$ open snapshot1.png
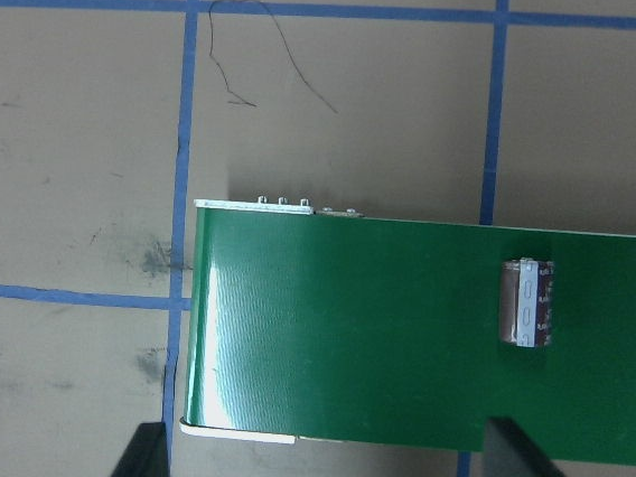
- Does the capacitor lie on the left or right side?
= right
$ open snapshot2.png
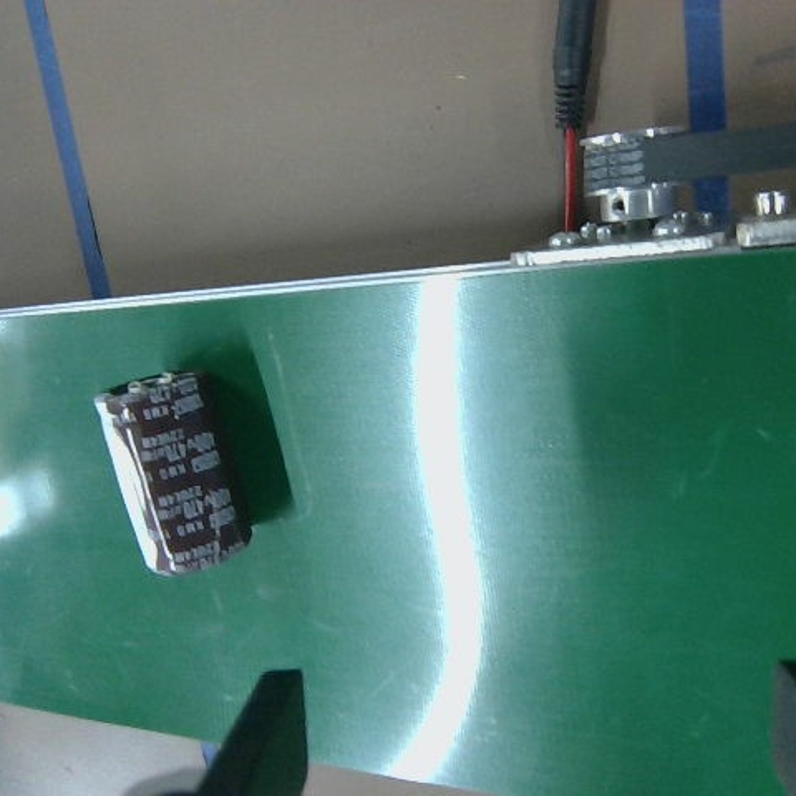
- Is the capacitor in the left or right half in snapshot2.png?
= left
